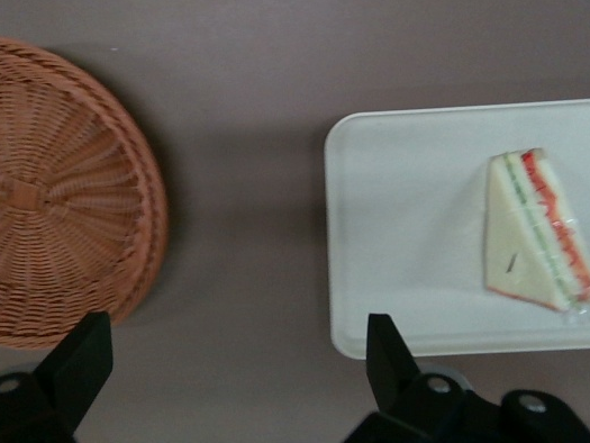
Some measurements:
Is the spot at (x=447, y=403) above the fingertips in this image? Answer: No.
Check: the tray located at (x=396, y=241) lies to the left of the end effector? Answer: no
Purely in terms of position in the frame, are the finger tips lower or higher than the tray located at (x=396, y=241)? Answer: In the frame, the finger tips appear lower than the tray located at (x=396, y=241).
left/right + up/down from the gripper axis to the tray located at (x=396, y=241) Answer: You'd move 13.7cm right and 5.7cm down.
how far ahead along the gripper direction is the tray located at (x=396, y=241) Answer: Around 27.2cm to go.
